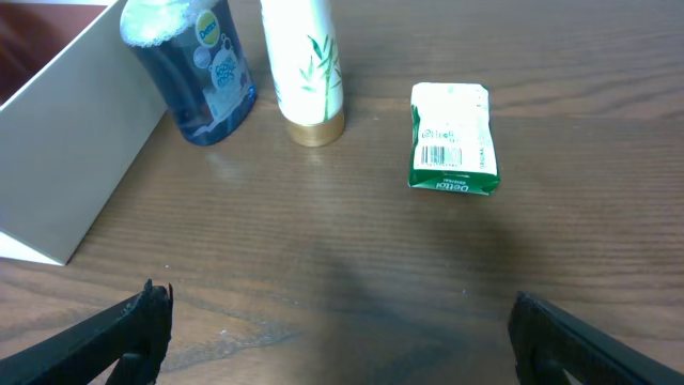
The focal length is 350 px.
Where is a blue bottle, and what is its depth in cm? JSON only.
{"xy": [179, 33], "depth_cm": 21.5}
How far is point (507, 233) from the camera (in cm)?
21.9
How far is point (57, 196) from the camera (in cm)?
21.5
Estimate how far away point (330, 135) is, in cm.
26.9
